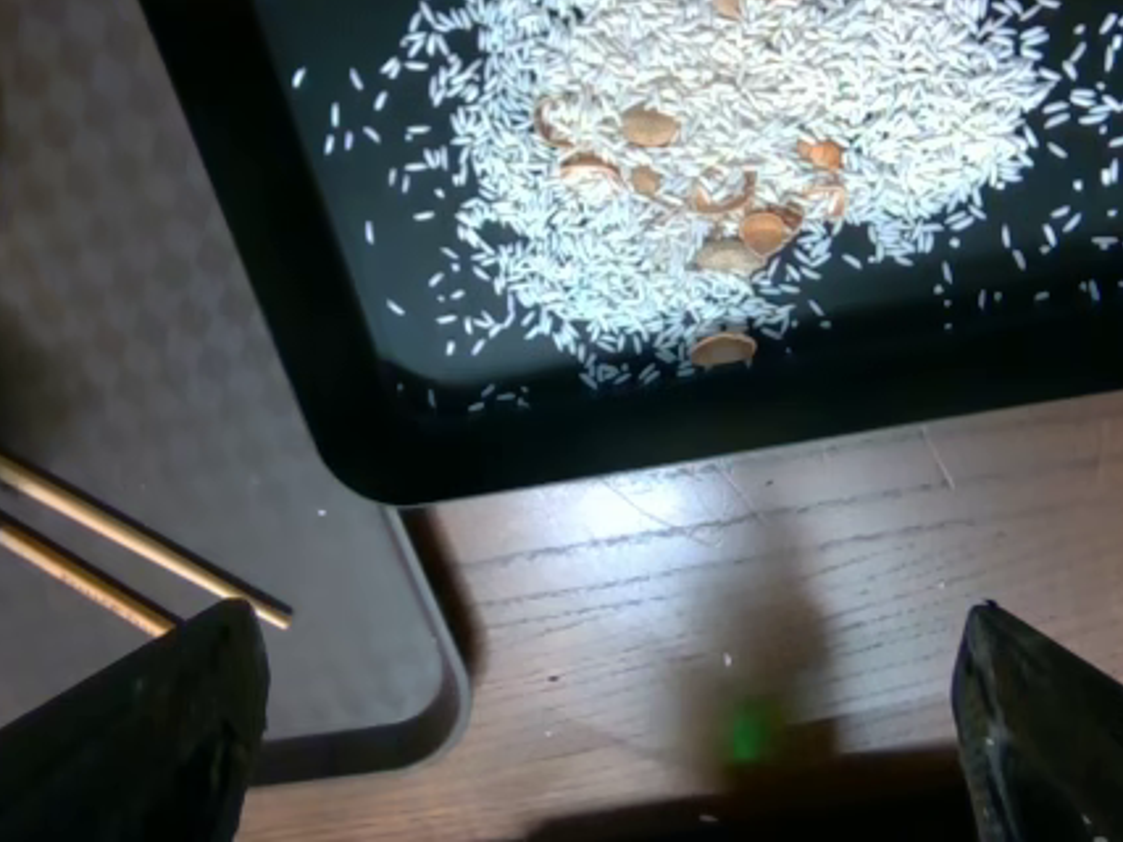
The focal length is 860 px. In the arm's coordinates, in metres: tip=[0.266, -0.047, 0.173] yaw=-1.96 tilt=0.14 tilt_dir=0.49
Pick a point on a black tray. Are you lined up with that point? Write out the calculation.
Black tray: at (913, 359)
Where the gripper would land: (665, 282)
Gap right in the image ≈ 0.077 m
Gap up in the image ≈ -0.021 m
Image right, in the arm's axes = (cos(yaw), sin(yaw)) = (cos(-1.96), sin(-1.96)) = (-0.379, -0.925)
Image up, in the arm's axes = (-sin(yaw), cos(yaw)) = (0.925, -0.379)
Move = gap right * image right + gap up * image up = 0.077 * (-0.379, -0.925) + (-0.021) * (0.925, -0.379) = (-0.049, -0.063) m
Target = tip + move = (0.266, -0.047) + (-0.049, -0.063) = (0.217, -0.110) m
Length of the move = sqrt((-0.049)^2 + (-0.063)^2) = 0.080 m
Lined up (within 0.02 m)? 0.080 >= 0.02, so no
